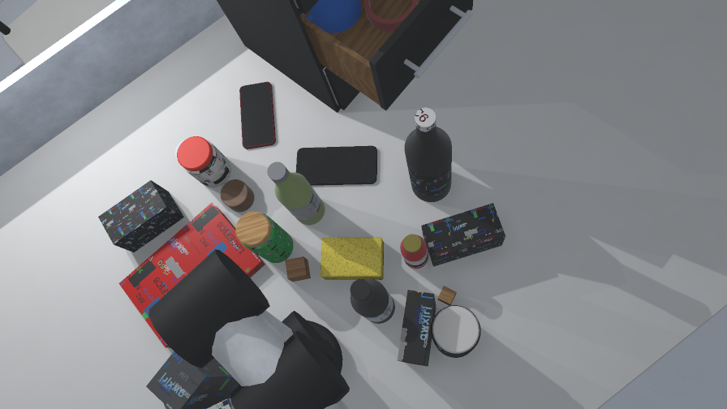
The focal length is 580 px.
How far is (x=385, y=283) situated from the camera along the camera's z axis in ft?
3.522

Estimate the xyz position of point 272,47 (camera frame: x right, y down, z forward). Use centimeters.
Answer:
(-17.3, -29.8, 110.9)

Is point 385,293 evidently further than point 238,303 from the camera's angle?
Yes

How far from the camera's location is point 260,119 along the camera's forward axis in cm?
119.4

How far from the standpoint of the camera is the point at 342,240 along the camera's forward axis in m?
1.070

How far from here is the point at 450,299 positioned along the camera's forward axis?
102.5 cm

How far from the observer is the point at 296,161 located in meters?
1.159

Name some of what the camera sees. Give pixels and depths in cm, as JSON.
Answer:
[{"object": "box", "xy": [140, 217], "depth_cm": 109.6}, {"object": "cylinder", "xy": [237, 195], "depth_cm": 111.9}, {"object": "bottle", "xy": [372, 300], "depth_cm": 88.2}]

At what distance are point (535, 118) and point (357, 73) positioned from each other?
1.294ft

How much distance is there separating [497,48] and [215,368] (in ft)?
2.641

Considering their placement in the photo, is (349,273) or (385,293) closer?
(385,293)

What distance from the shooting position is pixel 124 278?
1120 mm

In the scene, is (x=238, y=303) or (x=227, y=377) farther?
(x=227, y=377)

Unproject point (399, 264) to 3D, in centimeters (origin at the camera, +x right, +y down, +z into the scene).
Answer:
(6.7, 11.2, 108.0)

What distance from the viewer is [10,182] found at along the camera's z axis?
1.245 m

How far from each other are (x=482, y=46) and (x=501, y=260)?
43.8 centimetres

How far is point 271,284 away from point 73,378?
41.6 cm

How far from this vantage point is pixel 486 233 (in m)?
0.995
